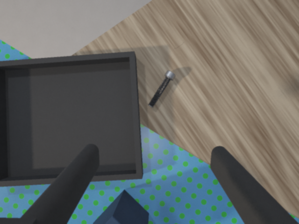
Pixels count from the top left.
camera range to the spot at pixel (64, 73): 23 cm.
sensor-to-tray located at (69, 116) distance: 23 cm.
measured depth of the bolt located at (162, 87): 23 cm.
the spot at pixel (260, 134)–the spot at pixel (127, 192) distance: 18 cm.
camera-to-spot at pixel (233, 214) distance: 22 cm.
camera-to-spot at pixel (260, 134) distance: 23 cm.
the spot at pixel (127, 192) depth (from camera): 23 cm.
